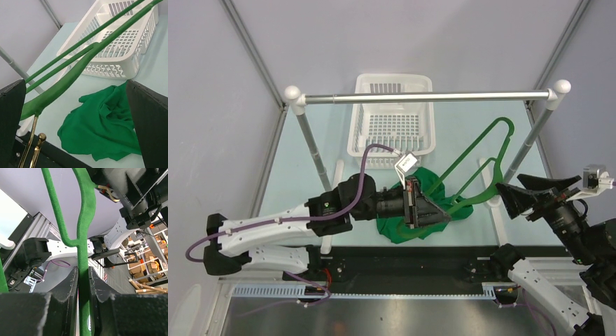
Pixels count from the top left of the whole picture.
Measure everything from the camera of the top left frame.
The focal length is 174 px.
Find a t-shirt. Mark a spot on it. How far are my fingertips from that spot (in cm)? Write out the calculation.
Where the fingertips would meet: pixel (75, 82), depth ≈ 14.9 cm
T-shirt: pixel (106, 126), depth ≈ 45.9 cm
Forward = object depth − fingertip depth = 45.9 − 14.9 = 31.0 cm
Right of the fingertips ≈ 7.9 cm
Down from the fingertips ≈ 15.2 cm
Distance = √(forward² + right² + down²) = √(31.0² + 7.9² + 15.2²) = 35.4 cm
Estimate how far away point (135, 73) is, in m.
0.601
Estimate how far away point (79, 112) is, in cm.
54.7
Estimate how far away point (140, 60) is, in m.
0.669
